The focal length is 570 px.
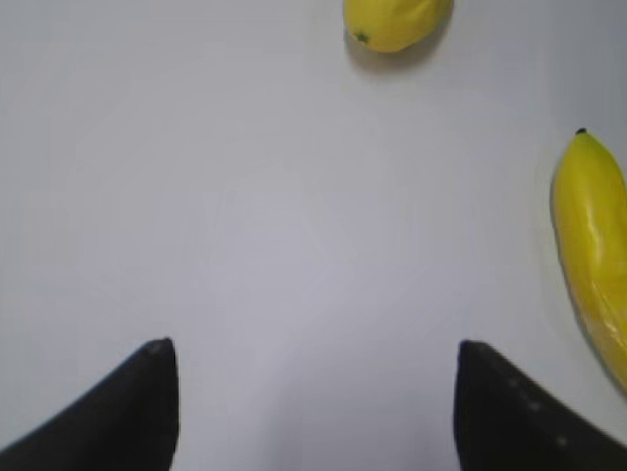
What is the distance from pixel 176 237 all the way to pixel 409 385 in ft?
0.53

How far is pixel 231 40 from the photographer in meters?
0.39

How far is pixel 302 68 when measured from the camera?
1.250ft

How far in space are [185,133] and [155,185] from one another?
0.128ft

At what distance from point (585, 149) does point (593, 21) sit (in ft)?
0.38

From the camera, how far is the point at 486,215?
1.137ft

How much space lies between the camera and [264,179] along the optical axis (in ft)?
1.17

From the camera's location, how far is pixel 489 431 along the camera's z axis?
100mm

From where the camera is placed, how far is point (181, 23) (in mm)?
392

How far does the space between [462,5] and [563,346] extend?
23.0cm

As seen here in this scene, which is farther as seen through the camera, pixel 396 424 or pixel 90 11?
pixel 90 11

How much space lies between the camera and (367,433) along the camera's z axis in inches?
12.38

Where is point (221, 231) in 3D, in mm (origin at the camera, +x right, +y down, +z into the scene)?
(-56, -2, 349)

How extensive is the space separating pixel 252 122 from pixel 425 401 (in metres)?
0.20

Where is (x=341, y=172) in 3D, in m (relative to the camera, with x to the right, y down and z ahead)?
(0.018, -0.039, 0.357)

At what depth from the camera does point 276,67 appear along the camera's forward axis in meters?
0.38

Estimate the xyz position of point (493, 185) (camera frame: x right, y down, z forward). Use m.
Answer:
(0.110, -0.031, 0.351)

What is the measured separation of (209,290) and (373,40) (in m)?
0.17

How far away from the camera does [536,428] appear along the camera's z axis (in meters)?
0.08

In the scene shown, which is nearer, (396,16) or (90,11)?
(396,16)
